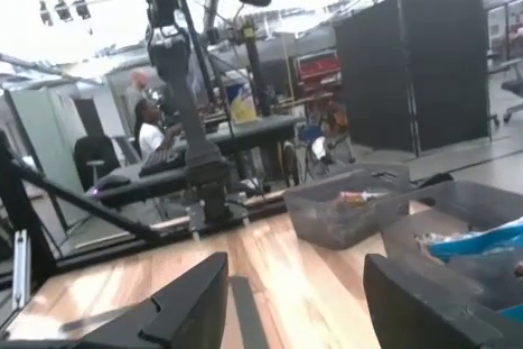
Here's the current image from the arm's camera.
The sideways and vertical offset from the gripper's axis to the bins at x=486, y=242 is 0.227 m to the right and 0.117 m down.
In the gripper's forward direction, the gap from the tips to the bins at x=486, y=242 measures 0.251 m.
